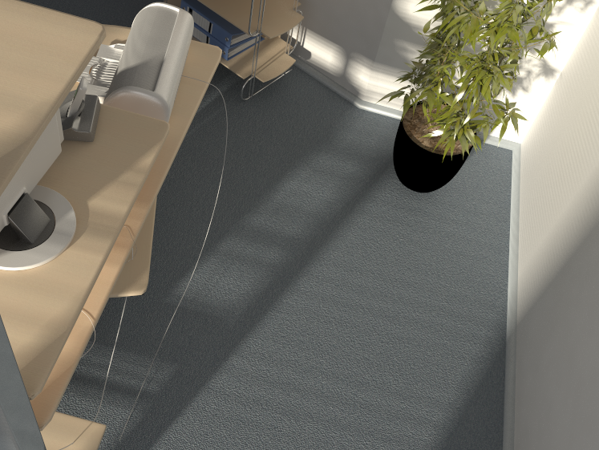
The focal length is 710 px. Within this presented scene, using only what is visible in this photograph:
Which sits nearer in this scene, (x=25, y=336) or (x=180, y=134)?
(x=25, y=336)

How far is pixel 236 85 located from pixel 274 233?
0.88m

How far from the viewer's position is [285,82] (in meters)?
3.48

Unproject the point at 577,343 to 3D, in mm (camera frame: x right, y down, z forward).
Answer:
(855, 365, 2156)

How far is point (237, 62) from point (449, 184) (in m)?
1.13

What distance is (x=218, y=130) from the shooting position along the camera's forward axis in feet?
10.5

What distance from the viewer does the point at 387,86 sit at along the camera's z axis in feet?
11.0

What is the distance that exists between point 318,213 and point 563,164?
1.00 m

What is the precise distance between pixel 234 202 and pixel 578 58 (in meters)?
1.54

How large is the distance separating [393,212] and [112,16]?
5.69 feet

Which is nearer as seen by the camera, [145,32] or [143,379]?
[145,32]

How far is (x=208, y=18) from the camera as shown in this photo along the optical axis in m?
3.25

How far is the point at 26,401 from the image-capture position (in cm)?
142

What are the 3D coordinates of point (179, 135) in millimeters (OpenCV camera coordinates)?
(-362, -268, 2156)

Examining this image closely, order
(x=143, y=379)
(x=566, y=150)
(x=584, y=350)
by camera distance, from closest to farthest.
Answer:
(x=584, y=350) < (x=143, y=379) < (x=566, y=150)

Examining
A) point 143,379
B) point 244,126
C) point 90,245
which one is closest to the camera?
point 90,245

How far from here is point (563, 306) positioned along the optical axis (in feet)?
7.71

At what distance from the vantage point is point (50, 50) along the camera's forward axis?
1.22 meters

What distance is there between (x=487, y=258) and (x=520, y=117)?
0.65 meters

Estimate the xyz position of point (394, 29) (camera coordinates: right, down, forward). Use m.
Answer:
(0.42, -0.86, 3.10)

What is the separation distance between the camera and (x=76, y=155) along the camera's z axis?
6.05ft

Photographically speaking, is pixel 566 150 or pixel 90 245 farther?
pixel 566 150

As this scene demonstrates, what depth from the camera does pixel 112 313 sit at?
8.47ft
